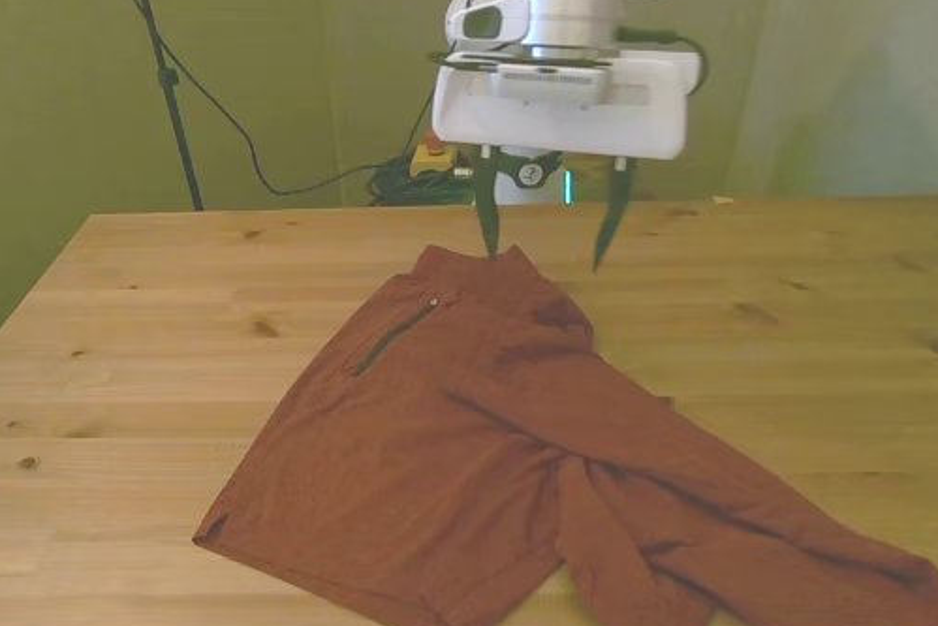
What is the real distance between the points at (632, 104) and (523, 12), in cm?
10.6
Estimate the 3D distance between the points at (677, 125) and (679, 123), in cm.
0.2
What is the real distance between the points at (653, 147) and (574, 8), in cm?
11.9
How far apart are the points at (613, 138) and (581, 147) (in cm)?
2.5
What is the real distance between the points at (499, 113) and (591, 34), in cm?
9.3
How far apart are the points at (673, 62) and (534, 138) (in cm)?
11.4
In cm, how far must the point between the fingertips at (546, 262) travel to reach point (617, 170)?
9.9
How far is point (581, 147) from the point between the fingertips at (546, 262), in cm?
10.5
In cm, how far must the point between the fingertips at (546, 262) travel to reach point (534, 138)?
10.8
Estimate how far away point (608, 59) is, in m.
0.547
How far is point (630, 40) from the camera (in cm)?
55.0
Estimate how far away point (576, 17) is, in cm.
52.2
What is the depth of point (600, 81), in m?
0.555
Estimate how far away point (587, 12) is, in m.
0.521
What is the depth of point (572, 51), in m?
0.541
